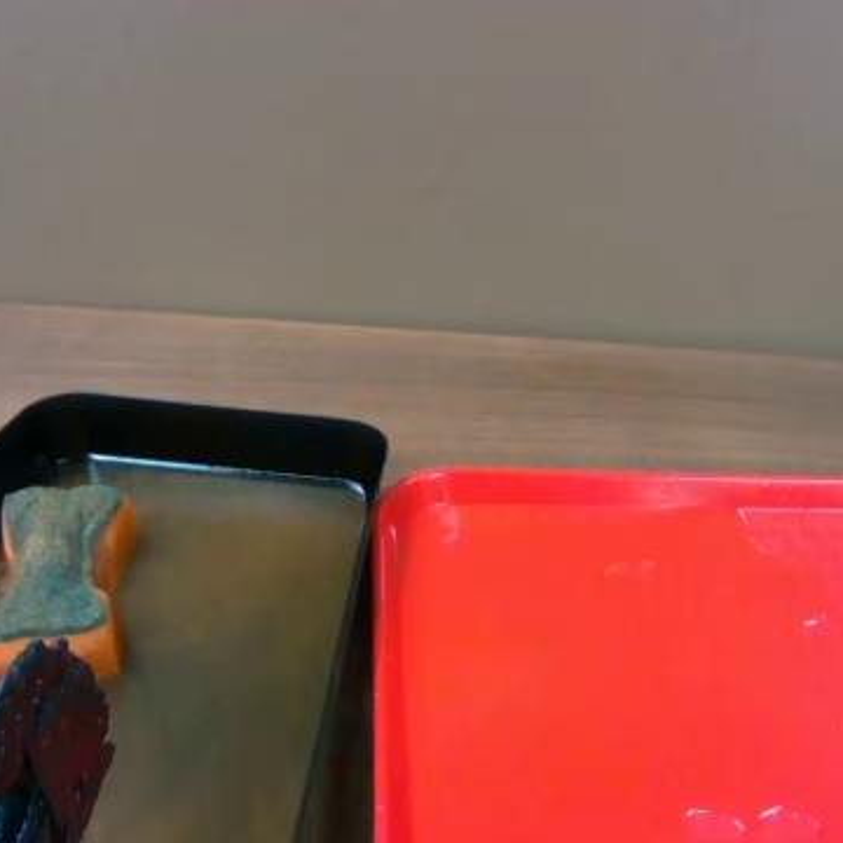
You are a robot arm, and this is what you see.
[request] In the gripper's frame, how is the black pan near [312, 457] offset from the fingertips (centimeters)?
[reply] Go 8.7 cm left, 12.5 cm down and 28.8 cm forward.
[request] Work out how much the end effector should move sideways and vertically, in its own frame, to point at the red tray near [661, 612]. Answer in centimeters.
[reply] The in-plane displacement from the gripper axis to the red tray near [661, 612] amounts to 8.8 cm right and 16.5 cm down.
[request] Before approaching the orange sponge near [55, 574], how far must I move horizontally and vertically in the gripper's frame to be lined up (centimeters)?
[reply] You'd move 16.4 cm left and 11.2 cm down.
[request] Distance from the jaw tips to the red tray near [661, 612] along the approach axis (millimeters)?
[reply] Approx. 211 mm.
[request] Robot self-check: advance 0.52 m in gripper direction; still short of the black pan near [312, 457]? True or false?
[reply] false
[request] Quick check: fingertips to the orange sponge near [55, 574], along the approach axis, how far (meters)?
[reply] Looks like 0.169 m.
